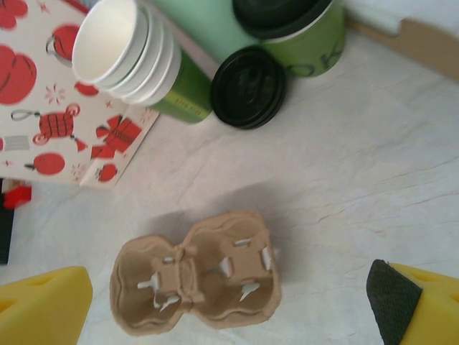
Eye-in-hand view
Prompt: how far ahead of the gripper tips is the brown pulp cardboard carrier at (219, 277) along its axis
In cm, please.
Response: 16.1

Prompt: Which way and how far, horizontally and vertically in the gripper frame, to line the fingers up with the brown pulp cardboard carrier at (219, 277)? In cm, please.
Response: 1.0 left / 16.8 down

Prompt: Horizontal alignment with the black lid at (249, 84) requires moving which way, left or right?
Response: right

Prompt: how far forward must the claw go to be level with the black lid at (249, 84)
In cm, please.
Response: 27.0

